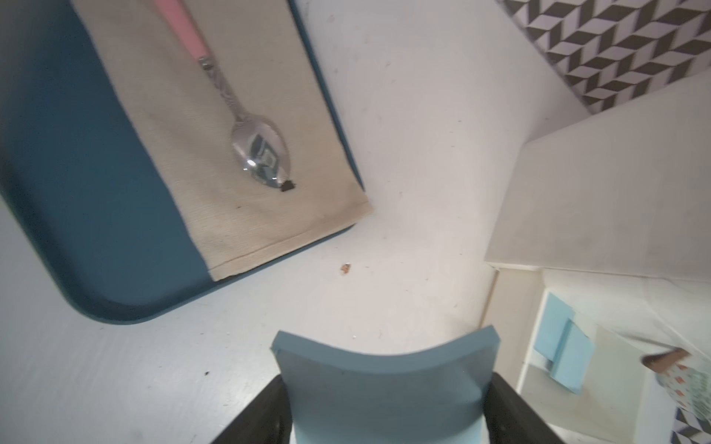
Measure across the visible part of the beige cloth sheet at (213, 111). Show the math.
Physical size ~ 15.0 cm
Edges: (143, 142), (312, 69)
Size in the image = sqrt((312 - 143)**2 + (142 - 69)**2) = 184 px
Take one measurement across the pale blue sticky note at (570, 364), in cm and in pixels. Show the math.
Physical size ~ 8.0 cm
Edges: (564, 386), (581, 331)
Size in the image = sqrt((581 - 564)**2 + (386 - 331)**2) = 58 px
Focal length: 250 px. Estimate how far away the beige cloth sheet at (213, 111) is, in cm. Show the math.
Distance from the camera = focal length * physical size / size in the image = 250 * 15.0 / 184 = 20.4 cm
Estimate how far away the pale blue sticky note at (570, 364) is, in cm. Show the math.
Distance from the camera = focal length * physical size / size in the image = 250 * 8.0 / 58 = 34.5 cm
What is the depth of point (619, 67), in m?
0.358
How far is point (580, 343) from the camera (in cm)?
37.3
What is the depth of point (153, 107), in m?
0.191
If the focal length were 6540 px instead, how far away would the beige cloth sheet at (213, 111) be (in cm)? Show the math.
Distance from the camera = focal length * physical size / size in the image = 6540 * 15.0 / 184 = 533.2 cm
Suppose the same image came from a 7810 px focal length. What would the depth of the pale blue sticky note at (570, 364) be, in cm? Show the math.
Distance from the camera = focal length * physical size / size in the image = 7810 * 8.0 / 58 = 1077.2 cm
